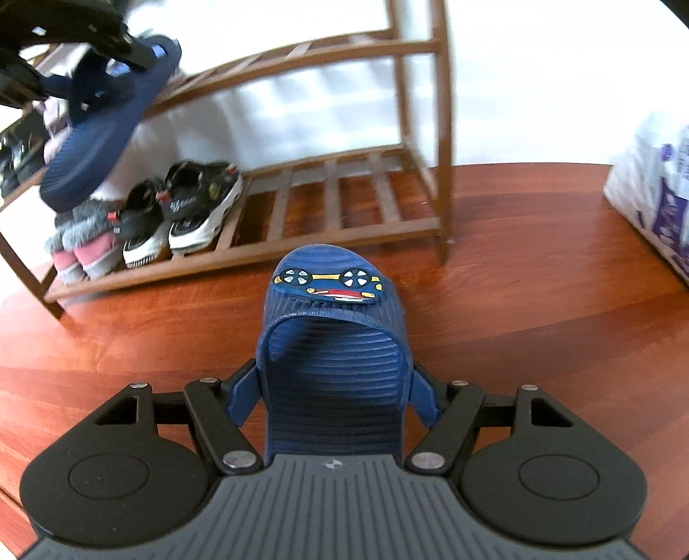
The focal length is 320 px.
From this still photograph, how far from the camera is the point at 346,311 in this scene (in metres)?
0.124

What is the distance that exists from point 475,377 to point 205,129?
1.718 feet

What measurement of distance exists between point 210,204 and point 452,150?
0.985 ft

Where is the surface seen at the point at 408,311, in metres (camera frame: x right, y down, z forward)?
(0.079, 0.025, 0.338)

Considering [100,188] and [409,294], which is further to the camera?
[100,188]

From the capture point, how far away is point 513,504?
0.039m

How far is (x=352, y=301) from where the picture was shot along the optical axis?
130 mm

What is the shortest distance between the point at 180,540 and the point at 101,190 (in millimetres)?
705

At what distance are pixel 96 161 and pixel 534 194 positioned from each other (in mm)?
560

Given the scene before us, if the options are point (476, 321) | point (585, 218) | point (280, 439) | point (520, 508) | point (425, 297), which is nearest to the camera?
point (520, 508)

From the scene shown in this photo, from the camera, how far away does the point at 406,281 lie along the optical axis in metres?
0.365

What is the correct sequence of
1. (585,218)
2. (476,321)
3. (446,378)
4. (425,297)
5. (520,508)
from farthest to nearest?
(585,218), (425,297), (476,321), (446,378), (520,508)

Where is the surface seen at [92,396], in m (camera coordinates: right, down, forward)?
(-0.326, 0.146, 0.321)

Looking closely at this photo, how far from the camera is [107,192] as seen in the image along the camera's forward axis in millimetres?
517

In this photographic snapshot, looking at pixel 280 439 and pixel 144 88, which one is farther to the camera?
pixel 144 88

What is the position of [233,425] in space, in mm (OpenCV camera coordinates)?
(-24, 32, 68)

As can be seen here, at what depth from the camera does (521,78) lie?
1.251ft

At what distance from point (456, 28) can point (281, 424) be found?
528 mm

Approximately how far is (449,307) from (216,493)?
0.320 metres

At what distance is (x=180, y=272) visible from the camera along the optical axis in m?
0.377

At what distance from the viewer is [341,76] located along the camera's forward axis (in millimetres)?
405

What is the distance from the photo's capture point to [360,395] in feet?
0.422

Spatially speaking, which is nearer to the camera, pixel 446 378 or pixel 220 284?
pixel 446 378
